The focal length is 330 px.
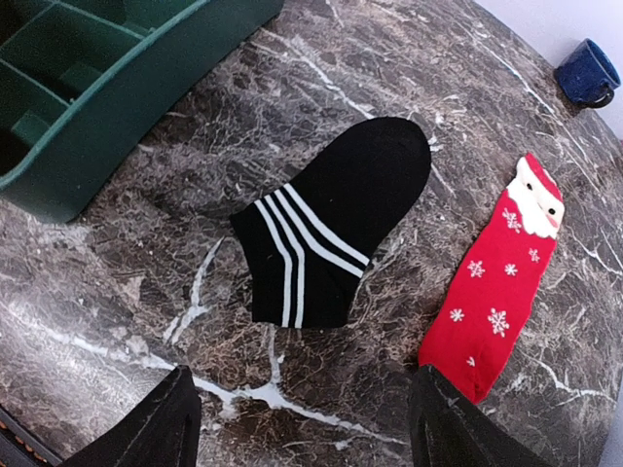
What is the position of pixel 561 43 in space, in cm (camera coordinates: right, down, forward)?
(43.6, -32.0, 38.0)

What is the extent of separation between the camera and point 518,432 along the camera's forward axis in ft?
0.687

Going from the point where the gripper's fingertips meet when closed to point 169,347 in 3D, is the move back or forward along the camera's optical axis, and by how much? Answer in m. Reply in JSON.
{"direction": "forward", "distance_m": 0.084}

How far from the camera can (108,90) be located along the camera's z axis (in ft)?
0.439

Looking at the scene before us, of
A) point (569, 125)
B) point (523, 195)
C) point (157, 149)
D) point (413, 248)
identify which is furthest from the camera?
point (569, 125)

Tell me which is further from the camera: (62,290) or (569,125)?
(569,125)

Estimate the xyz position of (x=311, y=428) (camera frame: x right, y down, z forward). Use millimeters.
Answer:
(5, 120, 181)

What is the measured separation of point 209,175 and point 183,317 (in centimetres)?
9.3

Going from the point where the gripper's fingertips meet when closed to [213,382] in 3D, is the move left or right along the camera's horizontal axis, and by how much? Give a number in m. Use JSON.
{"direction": "left", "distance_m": 0.052}

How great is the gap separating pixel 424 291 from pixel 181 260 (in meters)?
0.166

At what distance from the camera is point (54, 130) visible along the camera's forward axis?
114 mm

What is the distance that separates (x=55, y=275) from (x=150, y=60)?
14.2 centimetres

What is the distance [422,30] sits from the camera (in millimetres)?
322

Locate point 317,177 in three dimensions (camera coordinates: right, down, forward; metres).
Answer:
(0.011, -0.039, 0.229)

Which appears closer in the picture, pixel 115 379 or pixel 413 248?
pixel 115 379

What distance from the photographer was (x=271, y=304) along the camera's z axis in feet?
0.643

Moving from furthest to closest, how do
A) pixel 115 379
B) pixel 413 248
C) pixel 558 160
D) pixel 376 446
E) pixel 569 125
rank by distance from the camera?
1. pixel 569 125
2. pixel 558 160
3. pixel 413 248
4. pixel 376 446
5. pixel 115 379

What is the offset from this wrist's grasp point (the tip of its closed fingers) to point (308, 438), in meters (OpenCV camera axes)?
(0.003, 0.074, 0.086)

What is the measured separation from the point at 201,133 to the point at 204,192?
0.149ft

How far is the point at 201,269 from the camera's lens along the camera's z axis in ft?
0.641

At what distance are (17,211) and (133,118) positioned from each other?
4.37 inches

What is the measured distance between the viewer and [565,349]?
0.800 feet

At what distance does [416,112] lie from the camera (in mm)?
274

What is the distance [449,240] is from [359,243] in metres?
0.079

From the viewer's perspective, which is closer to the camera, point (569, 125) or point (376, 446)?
point (376, 446)

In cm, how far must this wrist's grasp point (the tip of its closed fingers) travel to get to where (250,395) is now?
10.2

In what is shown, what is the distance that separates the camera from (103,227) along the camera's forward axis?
0.615 feet
